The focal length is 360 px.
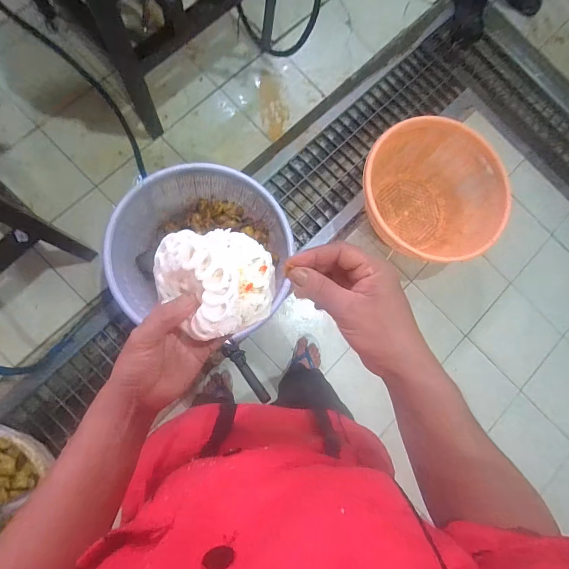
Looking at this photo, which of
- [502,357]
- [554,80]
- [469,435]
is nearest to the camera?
[469,435]

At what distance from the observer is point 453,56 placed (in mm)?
1638

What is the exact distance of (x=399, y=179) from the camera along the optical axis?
1.444m

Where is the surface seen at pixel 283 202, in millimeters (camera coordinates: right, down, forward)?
(-3, -338, 1473)

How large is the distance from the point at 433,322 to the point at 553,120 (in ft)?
3.789

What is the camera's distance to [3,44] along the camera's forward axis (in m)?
1.298

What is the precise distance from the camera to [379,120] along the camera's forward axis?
5.102 feet

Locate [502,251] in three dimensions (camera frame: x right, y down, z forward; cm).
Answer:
(90.7, -13.9, 148.0)

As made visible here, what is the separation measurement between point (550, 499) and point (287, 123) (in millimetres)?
1941

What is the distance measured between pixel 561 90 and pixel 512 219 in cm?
73.6

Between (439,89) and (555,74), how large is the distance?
0.534 meters

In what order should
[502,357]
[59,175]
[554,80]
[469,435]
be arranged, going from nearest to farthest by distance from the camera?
1. [469,435]
2. [59,175]
3. [502,357]
4. [554,80]

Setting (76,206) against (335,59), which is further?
(335,59)

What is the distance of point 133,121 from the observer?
1.363 metres

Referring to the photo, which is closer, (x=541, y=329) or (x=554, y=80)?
(x=541, y=329)

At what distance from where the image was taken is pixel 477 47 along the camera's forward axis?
1.628 metres

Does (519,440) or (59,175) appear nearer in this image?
(59,175)

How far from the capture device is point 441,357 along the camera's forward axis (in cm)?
141.7

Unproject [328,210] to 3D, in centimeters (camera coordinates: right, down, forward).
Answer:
(17.9, -30.4, 146.4)

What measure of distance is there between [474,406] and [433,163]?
973mm

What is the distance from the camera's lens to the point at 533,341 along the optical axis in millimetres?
1371

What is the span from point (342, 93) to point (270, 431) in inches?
56.29

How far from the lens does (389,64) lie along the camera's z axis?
1.544 m
